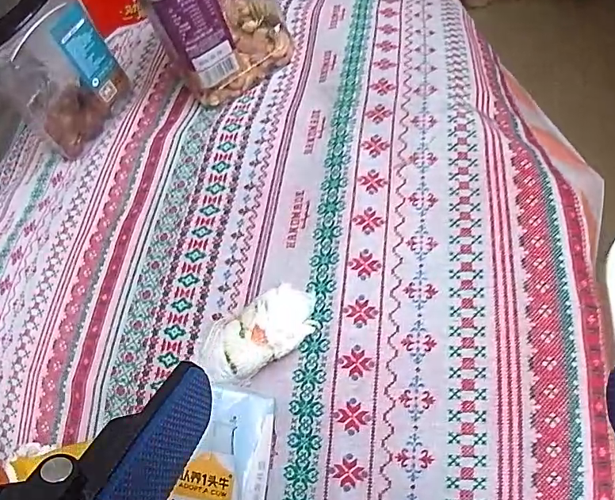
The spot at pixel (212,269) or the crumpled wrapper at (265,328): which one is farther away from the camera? the spot at pixel (212,269)
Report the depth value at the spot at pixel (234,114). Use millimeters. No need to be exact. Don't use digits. three hundred seventy-nine millimetres
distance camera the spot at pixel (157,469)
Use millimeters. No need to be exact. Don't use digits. eighty-seven millimetres
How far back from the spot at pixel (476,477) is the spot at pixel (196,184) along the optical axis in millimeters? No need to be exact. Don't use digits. one hundred fifty-one millimetres
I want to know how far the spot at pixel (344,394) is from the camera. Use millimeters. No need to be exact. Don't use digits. two hundred forty millimetres
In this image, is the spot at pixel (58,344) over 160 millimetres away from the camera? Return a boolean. true
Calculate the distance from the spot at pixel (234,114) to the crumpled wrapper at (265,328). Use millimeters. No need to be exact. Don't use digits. two hundred two millimetres
